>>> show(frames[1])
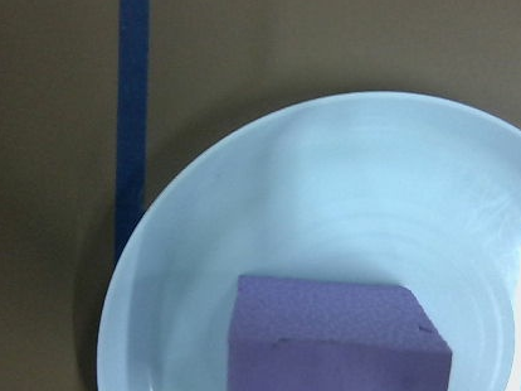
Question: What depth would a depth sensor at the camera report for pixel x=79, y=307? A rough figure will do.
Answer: Estimated at 8 inches.

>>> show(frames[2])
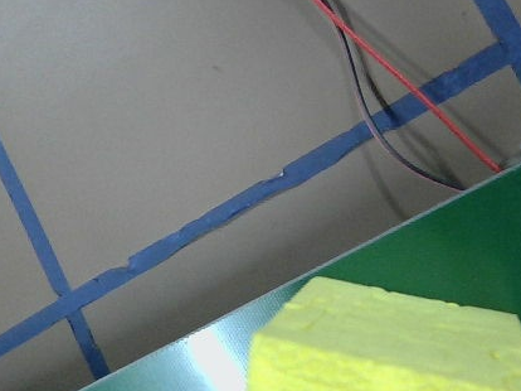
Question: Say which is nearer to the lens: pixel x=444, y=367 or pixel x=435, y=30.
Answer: It looks like pixel x=444, y=367 is nearer.

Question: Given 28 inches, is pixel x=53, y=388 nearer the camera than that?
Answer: Yep.

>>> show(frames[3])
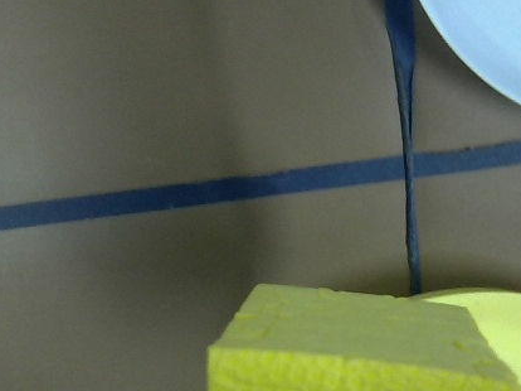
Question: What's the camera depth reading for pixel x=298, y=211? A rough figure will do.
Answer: Depth: 9 inches.

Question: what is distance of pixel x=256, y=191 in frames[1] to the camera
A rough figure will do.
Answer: 8 inches, roughly.

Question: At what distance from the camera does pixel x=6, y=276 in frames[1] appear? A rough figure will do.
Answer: 8 inches or so.

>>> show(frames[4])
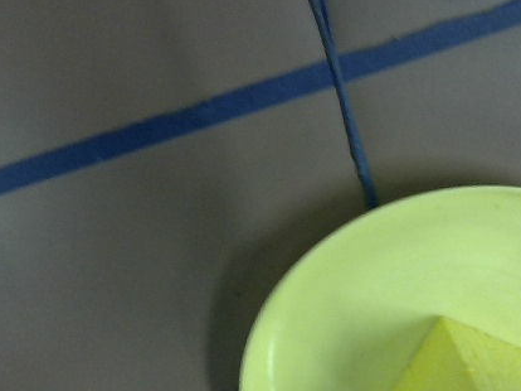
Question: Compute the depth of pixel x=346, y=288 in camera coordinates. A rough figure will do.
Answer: About 10 inches from the camera.

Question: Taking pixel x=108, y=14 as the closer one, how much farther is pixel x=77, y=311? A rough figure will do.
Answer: My estimate is 2 inches.

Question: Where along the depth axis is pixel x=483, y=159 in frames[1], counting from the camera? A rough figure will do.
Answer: About 8 inches.

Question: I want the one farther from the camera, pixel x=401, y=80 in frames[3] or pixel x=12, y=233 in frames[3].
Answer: Probably pixel x=12, y=233 in frames[3].

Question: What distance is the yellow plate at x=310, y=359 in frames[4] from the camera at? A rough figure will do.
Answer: About 10 inches from the camera.

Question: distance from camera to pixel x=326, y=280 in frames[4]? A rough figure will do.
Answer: It's roughly 10 inches from the lens.

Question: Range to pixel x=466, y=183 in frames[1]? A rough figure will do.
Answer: Pixel x=466, y=183 in frames[1] sits about 8 inches away.

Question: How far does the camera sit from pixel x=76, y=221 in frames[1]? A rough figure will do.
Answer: About 8 inches from the camera.

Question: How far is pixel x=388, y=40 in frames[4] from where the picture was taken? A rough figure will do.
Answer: That's 8 inches.

